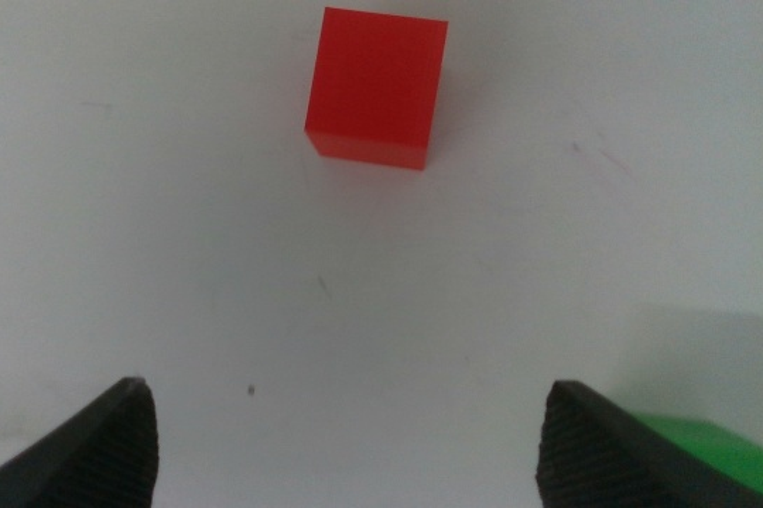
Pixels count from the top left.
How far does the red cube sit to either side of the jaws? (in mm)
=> right by 17
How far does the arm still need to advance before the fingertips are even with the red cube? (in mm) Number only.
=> 152
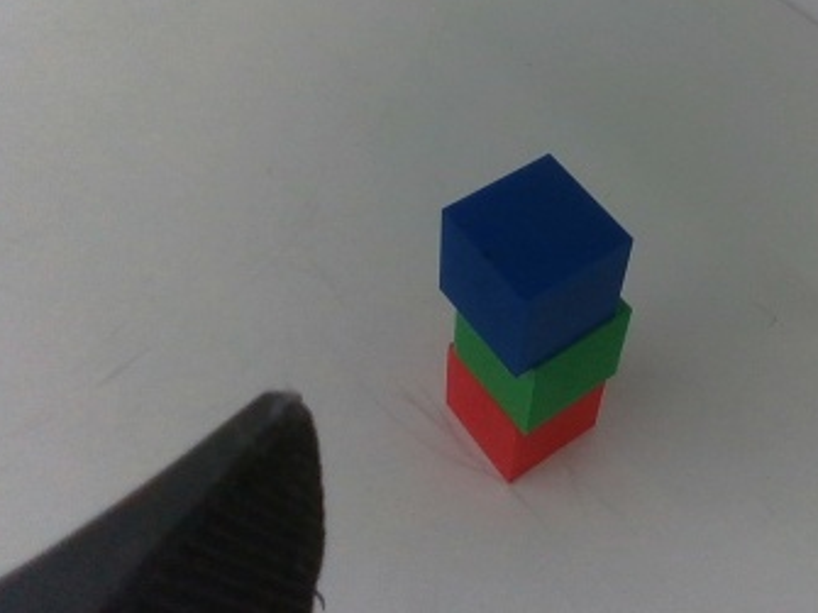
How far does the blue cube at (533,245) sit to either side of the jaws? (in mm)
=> left by 26
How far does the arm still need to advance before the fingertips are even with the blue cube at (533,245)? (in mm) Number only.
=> 260
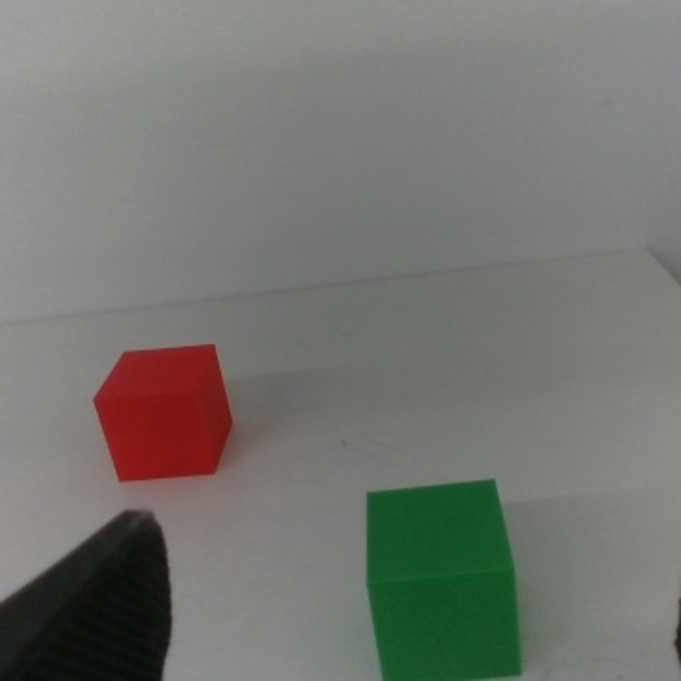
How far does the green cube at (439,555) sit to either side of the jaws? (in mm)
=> right by 14
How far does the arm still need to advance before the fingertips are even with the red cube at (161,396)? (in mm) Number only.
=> 278
